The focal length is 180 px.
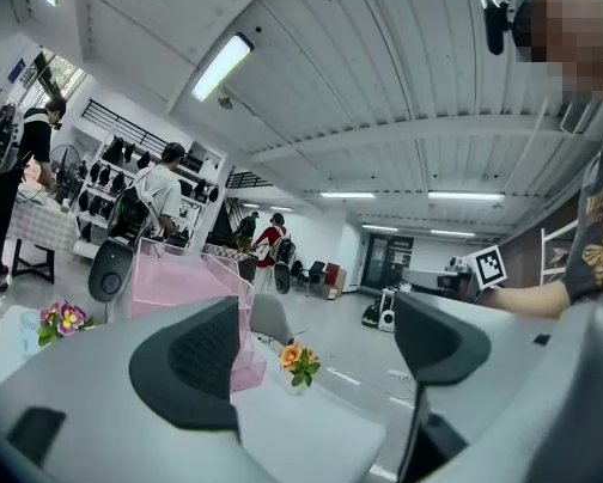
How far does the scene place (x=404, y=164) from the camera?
2458mm

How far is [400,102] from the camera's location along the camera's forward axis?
54.37 inches

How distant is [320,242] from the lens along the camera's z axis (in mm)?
5667

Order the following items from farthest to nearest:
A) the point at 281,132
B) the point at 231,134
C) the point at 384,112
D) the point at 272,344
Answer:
the point at 231,134
the point at 281,132
the point at 272,344
the point at 384,112

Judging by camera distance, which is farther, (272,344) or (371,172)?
(371,172)

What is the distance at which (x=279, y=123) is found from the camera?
7.844 feet

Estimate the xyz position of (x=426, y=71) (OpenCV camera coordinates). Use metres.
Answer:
(1.081, -1.472, 0.926)

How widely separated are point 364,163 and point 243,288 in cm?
305.6

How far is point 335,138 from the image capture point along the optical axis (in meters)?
2.252

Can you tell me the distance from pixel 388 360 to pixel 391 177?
3.026 m

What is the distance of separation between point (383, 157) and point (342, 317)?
3.236m

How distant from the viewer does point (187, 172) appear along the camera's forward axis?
8.829 feet

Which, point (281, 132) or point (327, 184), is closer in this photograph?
point (281, 132)

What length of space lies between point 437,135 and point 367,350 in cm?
295.1

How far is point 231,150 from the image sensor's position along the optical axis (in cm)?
344.0

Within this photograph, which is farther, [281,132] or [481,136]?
[281,132]

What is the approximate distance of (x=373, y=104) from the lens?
154.3cm

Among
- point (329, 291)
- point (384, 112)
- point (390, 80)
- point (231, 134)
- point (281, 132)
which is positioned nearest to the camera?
point (390, 80)

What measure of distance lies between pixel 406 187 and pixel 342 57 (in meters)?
2.788

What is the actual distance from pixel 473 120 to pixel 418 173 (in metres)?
1.474

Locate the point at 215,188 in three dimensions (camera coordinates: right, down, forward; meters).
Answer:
(-1.512, -0.891, 2.946)

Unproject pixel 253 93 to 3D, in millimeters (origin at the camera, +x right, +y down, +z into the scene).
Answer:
(-685, -1887, 1860)

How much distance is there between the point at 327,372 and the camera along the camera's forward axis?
175.2 cm
